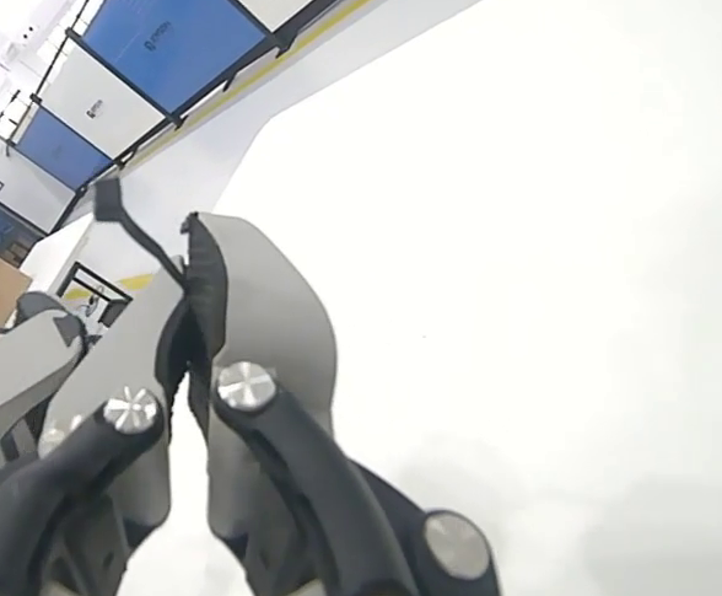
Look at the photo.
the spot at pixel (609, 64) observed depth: 0.333 meters
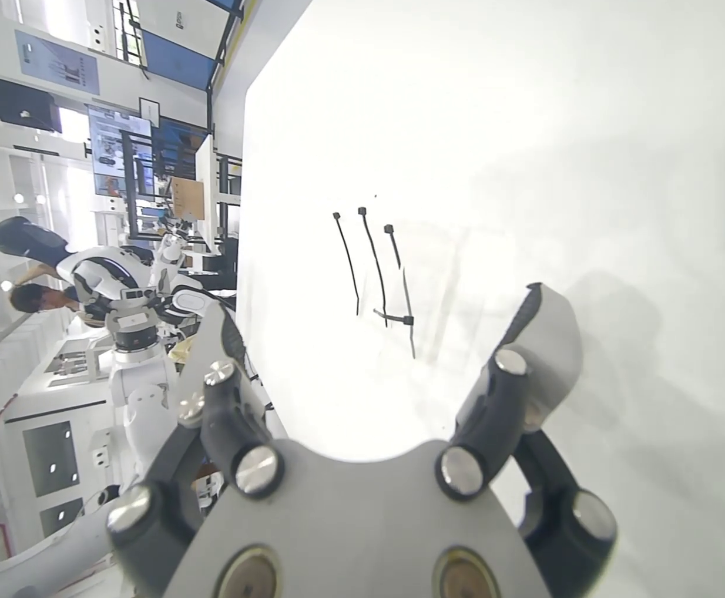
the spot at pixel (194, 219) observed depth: 1.691 meters
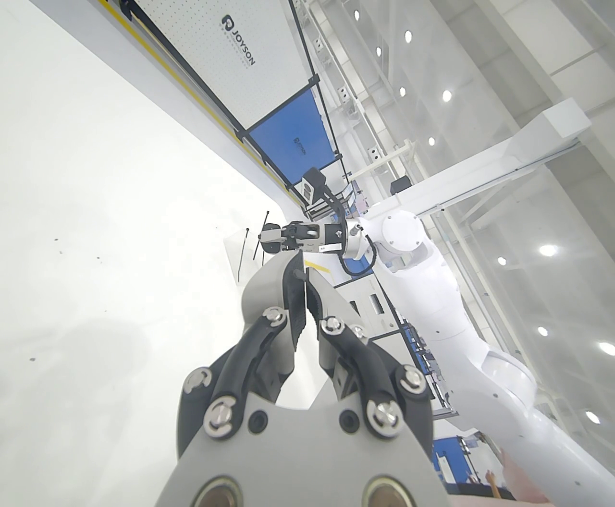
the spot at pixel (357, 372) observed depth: 0.070 meters
